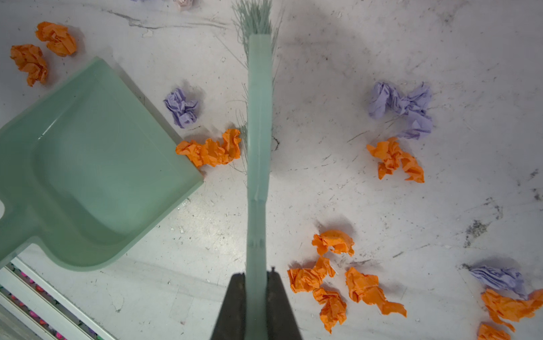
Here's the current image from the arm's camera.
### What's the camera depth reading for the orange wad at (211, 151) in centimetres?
20.9 cm.

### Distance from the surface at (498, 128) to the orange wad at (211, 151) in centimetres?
26.5 cm.

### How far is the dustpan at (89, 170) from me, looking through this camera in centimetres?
20.6 cm.

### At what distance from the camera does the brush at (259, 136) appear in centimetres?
9.0 cm.

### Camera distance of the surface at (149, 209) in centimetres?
21.8 cm.

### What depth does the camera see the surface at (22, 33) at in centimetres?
19.5 cm.

